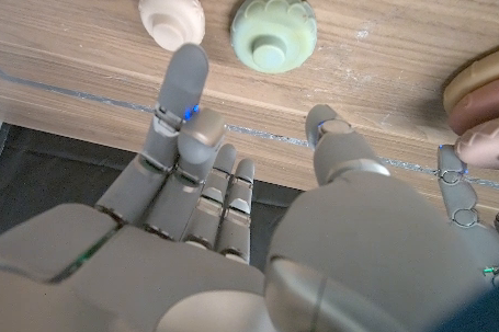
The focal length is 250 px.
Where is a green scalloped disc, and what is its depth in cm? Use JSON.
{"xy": [274, 29], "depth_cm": 16.5}
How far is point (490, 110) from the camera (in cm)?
17.2
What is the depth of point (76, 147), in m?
0.597
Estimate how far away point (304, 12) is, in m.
0.159
